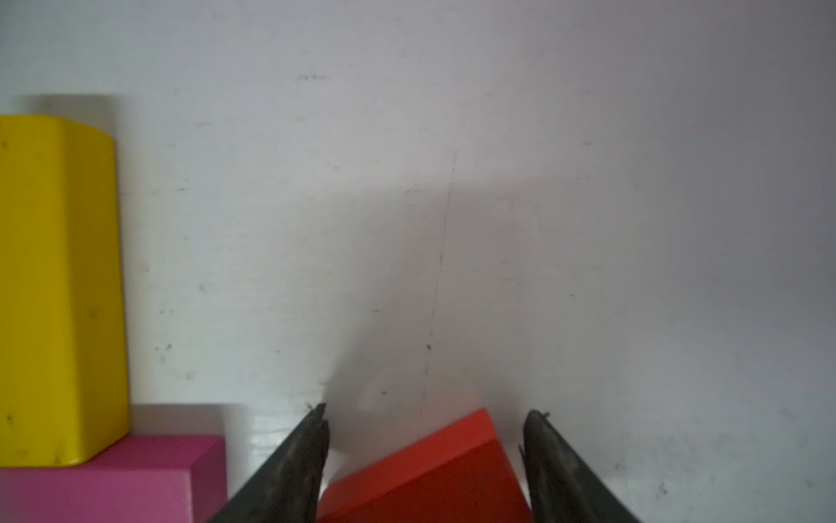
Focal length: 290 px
(1) Is the red bar near (x=434, y=470) within a radius of 1 inch around the gripper fingertips? True or false?
Solution: true
